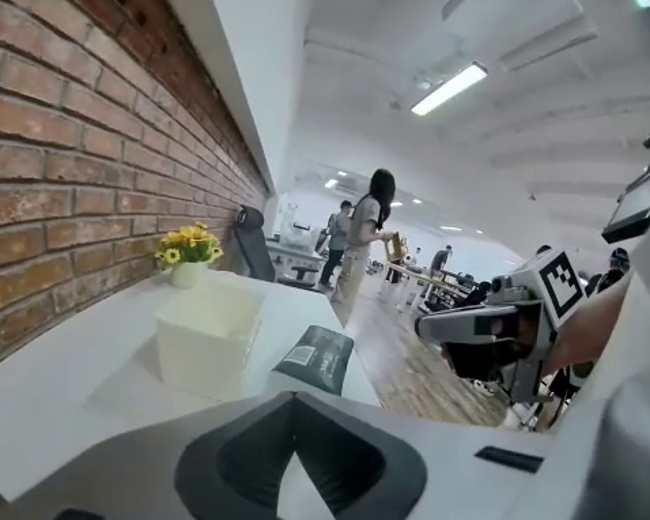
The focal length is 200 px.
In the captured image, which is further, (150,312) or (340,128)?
(340,128)

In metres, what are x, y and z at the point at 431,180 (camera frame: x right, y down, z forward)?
(1.959, -1.486, 3.621)

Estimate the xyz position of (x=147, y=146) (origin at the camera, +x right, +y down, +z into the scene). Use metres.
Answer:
(-0.426, -0.309, 0.384)

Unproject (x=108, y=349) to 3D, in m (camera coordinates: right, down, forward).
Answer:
(-0.329, 0.124, 0.191)

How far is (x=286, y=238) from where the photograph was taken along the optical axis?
209.3 cm

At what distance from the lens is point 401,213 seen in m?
4.18

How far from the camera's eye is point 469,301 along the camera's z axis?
8.363ft

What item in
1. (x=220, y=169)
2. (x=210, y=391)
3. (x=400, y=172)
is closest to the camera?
(x=210, y=391)

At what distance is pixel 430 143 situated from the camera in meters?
3.32

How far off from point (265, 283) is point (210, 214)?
524mm

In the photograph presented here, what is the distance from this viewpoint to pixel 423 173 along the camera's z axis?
3.56m

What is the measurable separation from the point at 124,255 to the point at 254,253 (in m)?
1.09

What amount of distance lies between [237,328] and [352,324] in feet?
7.74

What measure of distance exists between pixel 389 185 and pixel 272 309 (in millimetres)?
1408

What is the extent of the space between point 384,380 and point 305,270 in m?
1.18

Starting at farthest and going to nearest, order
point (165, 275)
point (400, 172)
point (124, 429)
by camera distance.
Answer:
point (400, 172)
point (165, 275)
point (124, 429)

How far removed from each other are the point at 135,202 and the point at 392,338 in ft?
8.87

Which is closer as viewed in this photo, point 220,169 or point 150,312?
point 150,312

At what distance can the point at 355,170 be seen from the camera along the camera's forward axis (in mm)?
3450

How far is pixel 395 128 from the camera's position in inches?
125.28

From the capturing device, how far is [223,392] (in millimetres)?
199

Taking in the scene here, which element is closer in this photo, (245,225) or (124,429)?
(124,429)

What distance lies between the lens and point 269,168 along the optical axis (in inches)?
69.03
